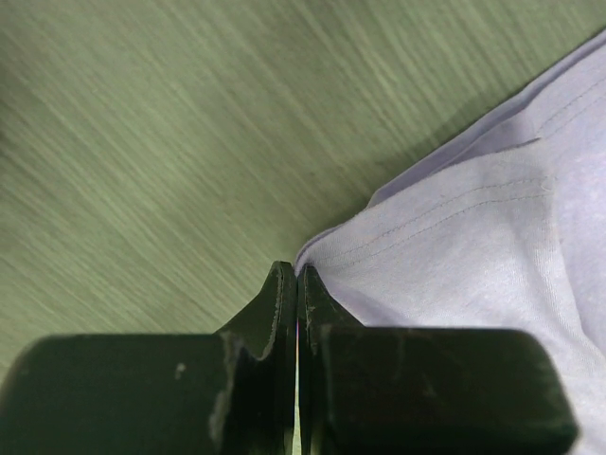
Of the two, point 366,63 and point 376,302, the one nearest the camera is point 366,63.
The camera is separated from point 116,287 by 17.9 centimeters.
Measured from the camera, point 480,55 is 14.8 centimeters away.
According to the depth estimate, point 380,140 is 15.8 centimeters from the camera.
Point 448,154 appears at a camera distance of 15.8 centimeters.
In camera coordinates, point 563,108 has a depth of 15.2 centimeters.
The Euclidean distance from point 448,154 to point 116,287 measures 16.5 centimeters.
